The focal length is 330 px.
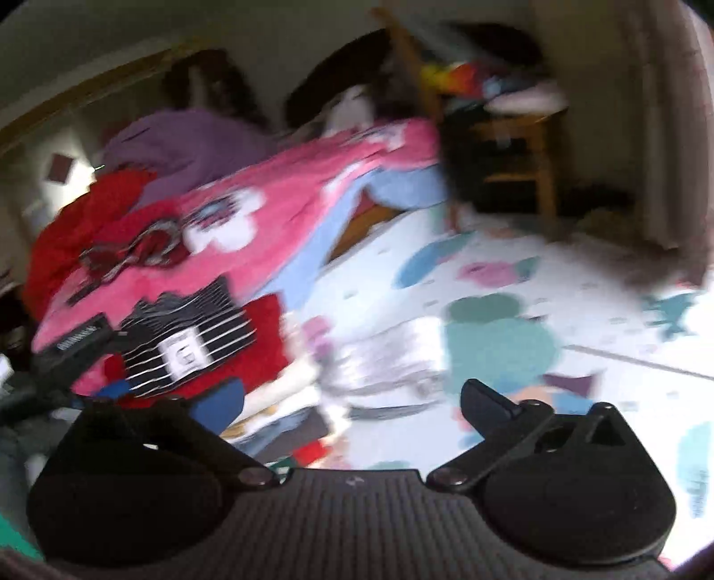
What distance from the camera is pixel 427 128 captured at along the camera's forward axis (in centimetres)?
100.6

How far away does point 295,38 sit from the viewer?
1.903 metres

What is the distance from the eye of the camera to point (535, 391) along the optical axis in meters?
0.559

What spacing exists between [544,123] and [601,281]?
50.2 centimetres

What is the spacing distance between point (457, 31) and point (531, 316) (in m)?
1.088

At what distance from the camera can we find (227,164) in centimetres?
108.3

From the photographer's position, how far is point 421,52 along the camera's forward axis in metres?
0.907

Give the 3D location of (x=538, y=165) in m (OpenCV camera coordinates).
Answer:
(0.589, -0.425, 0.854)

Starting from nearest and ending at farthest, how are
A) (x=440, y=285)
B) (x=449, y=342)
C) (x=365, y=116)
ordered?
(x=449, y=342)
(x=440, y=285)
(x=365, y=116)

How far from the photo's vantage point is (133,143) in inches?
37.32

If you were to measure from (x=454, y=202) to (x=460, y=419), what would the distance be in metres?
0.843

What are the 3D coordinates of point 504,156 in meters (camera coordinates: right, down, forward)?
(0.506, -0.475, 0.929)

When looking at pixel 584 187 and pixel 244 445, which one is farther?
pixel 584 187

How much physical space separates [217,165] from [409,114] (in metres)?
0.733

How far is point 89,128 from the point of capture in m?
2.073

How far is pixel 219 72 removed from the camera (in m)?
2.373

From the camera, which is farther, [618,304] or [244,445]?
[618,304]
